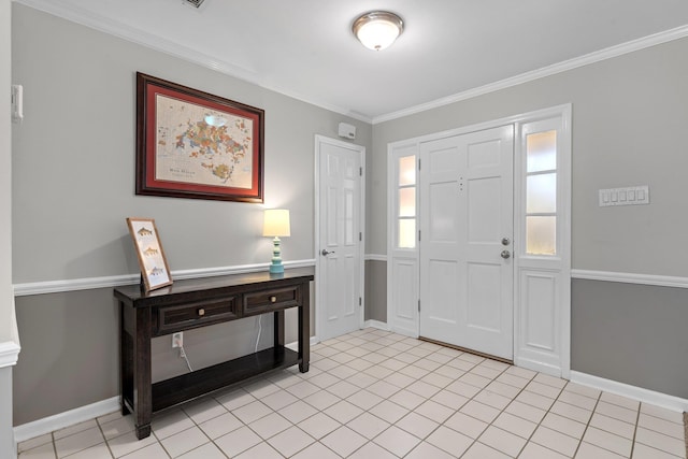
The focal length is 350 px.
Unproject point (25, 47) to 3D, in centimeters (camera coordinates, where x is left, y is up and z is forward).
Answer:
(178, 101, 194)

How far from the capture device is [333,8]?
2070 mm

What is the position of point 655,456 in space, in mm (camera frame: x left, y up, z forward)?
(-1638, -1194, 1830)

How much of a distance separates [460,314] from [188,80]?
3.13 meters

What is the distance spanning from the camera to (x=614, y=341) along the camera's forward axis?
2553 mm

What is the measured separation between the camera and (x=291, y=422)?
215 centimetres

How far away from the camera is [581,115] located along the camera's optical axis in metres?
2.69

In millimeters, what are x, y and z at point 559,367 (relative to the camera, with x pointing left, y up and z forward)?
(-1735, -1108, 2799)

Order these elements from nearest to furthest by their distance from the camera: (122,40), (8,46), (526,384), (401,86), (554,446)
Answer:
(8,46), (554,446), (122,40), (526,384), (401,86)

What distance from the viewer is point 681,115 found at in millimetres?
2309

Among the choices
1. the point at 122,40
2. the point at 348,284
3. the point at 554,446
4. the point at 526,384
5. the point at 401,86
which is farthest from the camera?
the point at 348,284

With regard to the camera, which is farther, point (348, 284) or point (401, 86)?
point (348, 284)

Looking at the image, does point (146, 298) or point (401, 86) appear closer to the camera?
point (146, 298)

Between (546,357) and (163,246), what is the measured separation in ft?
10.3

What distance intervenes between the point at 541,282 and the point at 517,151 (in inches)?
44.9

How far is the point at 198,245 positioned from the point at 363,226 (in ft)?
6.44

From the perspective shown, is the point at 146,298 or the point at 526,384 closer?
the point at 146,298

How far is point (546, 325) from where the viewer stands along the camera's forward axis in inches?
113

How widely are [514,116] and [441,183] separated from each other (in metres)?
0.88

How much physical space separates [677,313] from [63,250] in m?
3.93

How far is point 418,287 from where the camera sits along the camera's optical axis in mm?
3750

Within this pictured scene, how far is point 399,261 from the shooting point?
3.93 metres

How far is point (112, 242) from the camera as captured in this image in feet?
7.38
